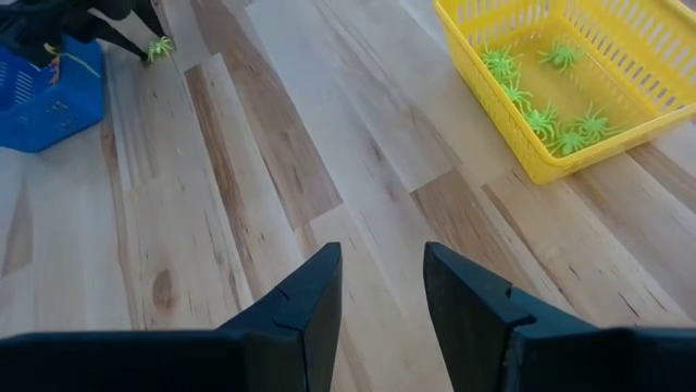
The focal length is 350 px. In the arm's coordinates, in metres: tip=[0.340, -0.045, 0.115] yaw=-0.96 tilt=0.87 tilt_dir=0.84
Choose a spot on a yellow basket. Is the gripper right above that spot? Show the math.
Yellow basket: at (634, 34)
Where the gripper would land: (426, 318)
Offset right in the picture ≈ 0.150 m
Offset up in the picture ≈ 0.162 m
Picture right, in the arm's axes = (cos(yaw), sin(yaw)) = (cos(-0.96), sin(-0.96)) = (0.574, -0.819)
Picture up, in the arm's axes = (-sin(yaw), cos(yaw)) = (0.819, 0.574)
Move = offset right × picture right + offset up × picture up = 0.150 × (0.574, -0.819) + 0.162 × (0.819, 0.574) = (0.219, -0.030) m
Target = tip + move = (0.340, -0.045) + (0.219, -0.030) = (0.559, -0.075) m
Distance to move = √(0.219² + (-0.030)²) = 0.221 m
Lined up (within 0.02 m)? 0.221 ≥ 0.02, so no
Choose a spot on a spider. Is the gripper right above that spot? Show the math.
Spider: at (542, 120)
Where the gripper would land: (426, 318)
Offset right in the picture ≈ 0.091 m
Offset up in the picture ≈ 0.124 m
Picture right, in the arm's axes = (cos(yaw), sin(yaw)) = (cos(-0.96), sin(-0.96)) = (0.574, -0.819)
Picture up, in the arm's axes = (-sin(yaw), cos(yaw)) = (0.819, 0.574)
Move = offset right × picture right + offset up × picture up = 0.091 × (0.574, -0.819) + 0.124 × (0.819, 0.574) = (0.154, -0.003) m
Target = tip + move = (0.340, -0.045) + (0.154, -0.003) = (0.494, -0.048) m
Distance to move = √(0.154² + (-0.003)²) = 0.154 m
Lined up (within 0.02 m)? 0.154 ≥ 0.02, so no
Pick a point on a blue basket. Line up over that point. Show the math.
Blue basket: at (47, 112)
Where the gripper would land: (426, 318)
Offset right in the picture ≈ -0.331 m
Offset up in the picture ≈ 0.189 m
Picture right, in the arm's axes = (cos(yaw), sin(yaw)) = (cos(-0.96), sin(-0.96)) = (0.574, -0.819)
Picture up, in the arm's axes = (-sin(yaw), cos(yaw)) = (0.819, 0.574)
Move = offset right × picture right + offset up × picture up = -0.331 × (0.574, -0.819) + 0.189 × (0.819, 0.574) = (-0.035, 0.380) m
Target = tip + move = (0.340, -0.045) + (-0.035, 0.380) = (0.305, 0.335) m
Distance to move = √((-0.035)² + 0.380²) = 0.382 m
Lined up before moving (within 0.02 m)? 0.382 ≥ 0.02, so no
